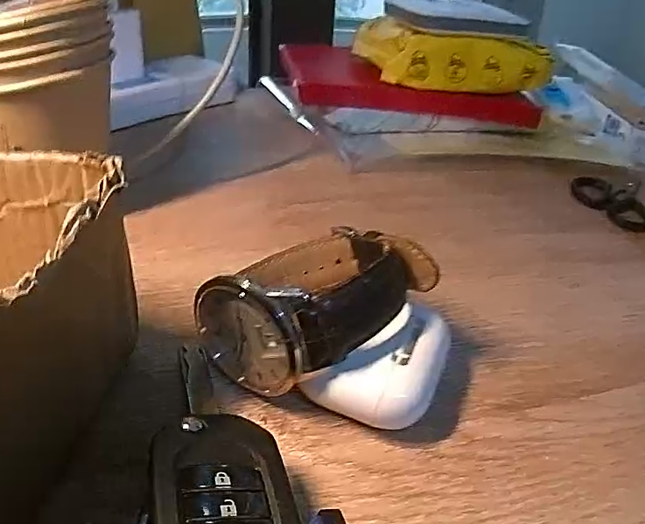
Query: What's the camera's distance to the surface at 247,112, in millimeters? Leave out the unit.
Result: 388
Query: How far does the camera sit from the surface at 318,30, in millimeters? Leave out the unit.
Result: 513
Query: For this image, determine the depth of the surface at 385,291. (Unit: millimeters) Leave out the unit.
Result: 168
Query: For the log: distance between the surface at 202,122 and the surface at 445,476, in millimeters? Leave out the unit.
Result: 294
